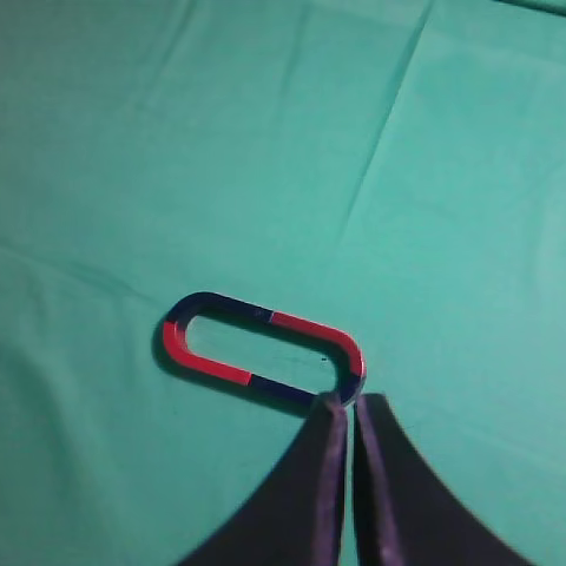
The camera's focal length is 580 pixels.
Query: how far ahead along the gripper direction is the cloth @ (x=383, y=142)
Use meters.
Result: The cloth @ (x=383, y=142) lies ahead of the gripper tips, along the gripper axis, by 0.438 meters.
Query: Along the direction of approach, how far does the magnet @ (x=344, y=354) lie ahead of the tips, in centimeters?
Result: Moving straight along its axis, the tool tip reaches the level of the magnet @ (x=344, y=354) after 31.2 centimeters.
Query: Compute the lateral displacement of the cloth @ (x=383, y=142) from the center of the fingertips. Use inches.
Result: The lateral shift required before the jaws line up with the cloth @ (x=383, y=142) is 1.8 inches right.
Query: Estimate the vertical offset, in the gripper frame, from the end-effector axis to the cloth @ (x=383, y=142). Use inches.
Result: The TCP, moving up or down in gripper coordinates to center on the cloth @ (x=383, y=142), needs to go 1.9 inches down.
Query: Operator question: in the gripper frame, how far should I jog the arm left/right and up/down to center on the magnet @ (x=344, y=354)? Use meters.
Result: The in-plane displacement from the gripper axis to the magnet @ (x=344, y=354) amounts to 0.005 meters right and 0.200 meters down.
